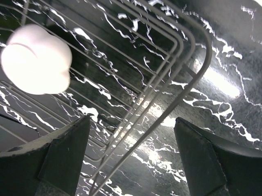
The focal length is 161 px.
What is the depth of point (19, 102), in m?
0.314
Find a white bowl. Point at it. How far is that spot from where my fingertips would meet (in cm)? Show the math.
Where the fingertips would meet: at (130, 120), depth ≈ 14.9 cm
White bowl: at (34, 59), depth ≈ 19.4 cm
Ahead = object depth - fingertip depth = 19.4 - 14.9 = 4.5 cm
Right of the fingertips ≈ -11.8 cm
Down from the fingertips ≈ -6.9 cm
Total distance = √(ahead² + right² + down²) = √(4.5² + (-11.8)² + (-6.9)²) = 14.4 cm
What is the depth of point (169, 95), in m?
0.236
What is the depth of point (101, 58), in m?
0.236
